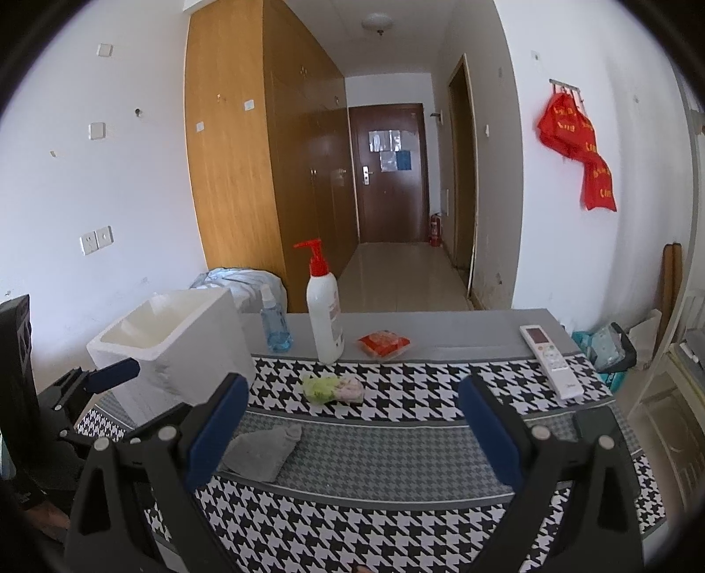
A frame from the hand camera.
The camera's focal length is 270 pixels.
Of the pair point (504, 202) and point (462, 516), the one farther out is point (504, 202).
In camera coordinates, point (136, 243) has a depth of 1.0 m.
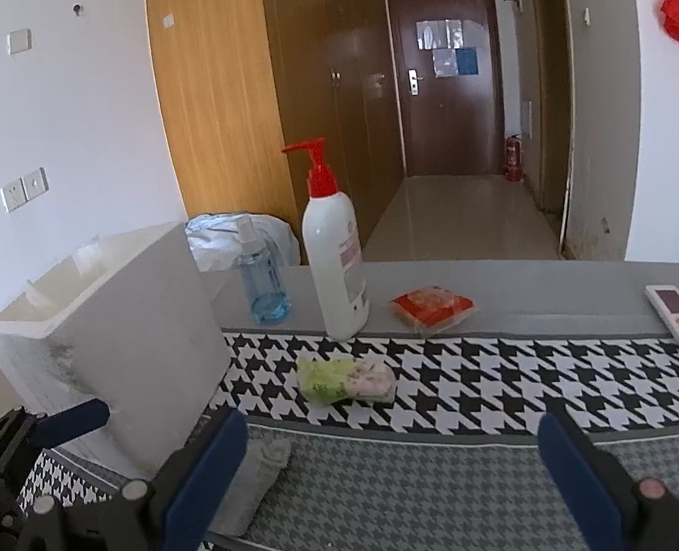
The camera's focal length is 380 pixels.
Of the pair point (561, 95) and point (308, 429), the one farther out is point (561, 95).
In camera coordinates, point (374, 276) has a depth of 0.5 m.
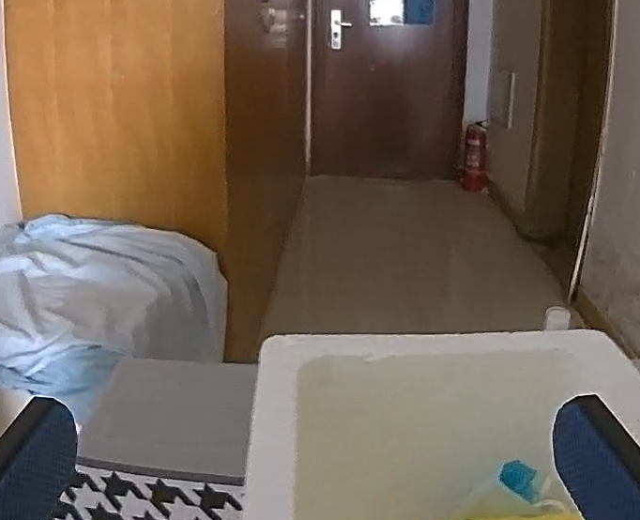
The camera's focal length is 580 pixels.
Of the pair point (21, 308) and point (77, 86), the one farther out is point (77, 86).
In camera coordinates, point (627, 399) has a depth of 0.2 m.
